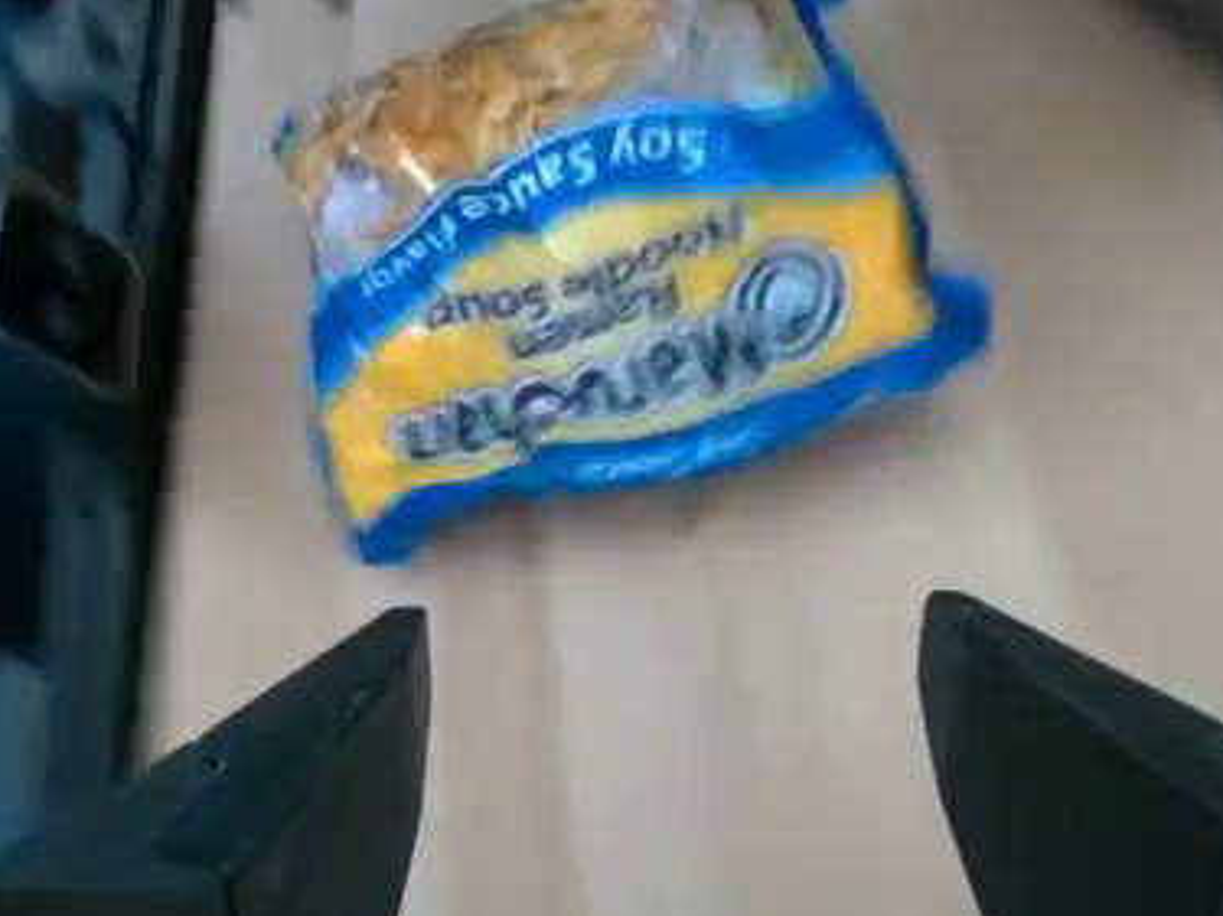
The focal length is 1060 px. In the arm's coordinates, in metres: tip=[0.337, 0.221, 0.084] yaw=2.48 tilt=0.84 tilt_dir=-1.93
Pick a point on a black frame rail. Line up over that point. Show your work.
Black frame rail: at (164, 285)
Spot straight below the gripper: (778, 781)
Offset right in the image ~ -0.151 m
Offset up in the image ~ 0.133 m
Image right, in the arm's axes = (cos(yaw), sin(yaw)) = (cos(2.48), sin(2.48)) = (-0.789, 0.614)
Image up, in the arm's axes = (-sin(yaw), cos(yaw)) = (-0.614, -0.789)
Move = offset right * image right + offset up * image up = -0.151 * (-0.789, 0.614) + 0.133 * (-0.614, -0.789) = (0.037, -0.198) m
Target = tip + move = (0.337, 0.221) + (0.037, -0.198) = (0.374, 0.023) m
Length of the move = sqrt(0.037**2 + (-0.198)**2) = 0.201 m
Lined up before the move (within 0.02 m)? 0.201 >= 0.02, so no
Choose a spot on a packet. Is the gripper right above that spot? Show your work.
Packet: at (618, 255)
Spot straight below the gripper: (778, 781)
Offset right in the image ~ -0.017 m
Offset up in the image ~ 0.086 m
Image right, in the arm's axes = (cos(yaw), sin(yaw)) = (cos(2.48), sin(2.48)) = (-0.789, 0.614)
Image up, in the arm's axes = (-sin(yaw), cos(yaw)) = (-0.614, -0.789)
Move = offset right * image right + offset up * image up = -0.017 * (-0.789, 0.614) + 0.086 * (-0.614, -0.789) = (-0.039, -0.078) m
Target = tip + move = (0.337, 0.221) + (-0.039, -0.078) = (0.298, 0.143) m
Length of the move = sqrt((-0.039)**2 + (-0.078)**2) = 0.087 m
Lined up (within 0.02 m)? 0.087 >= 0.02, so no
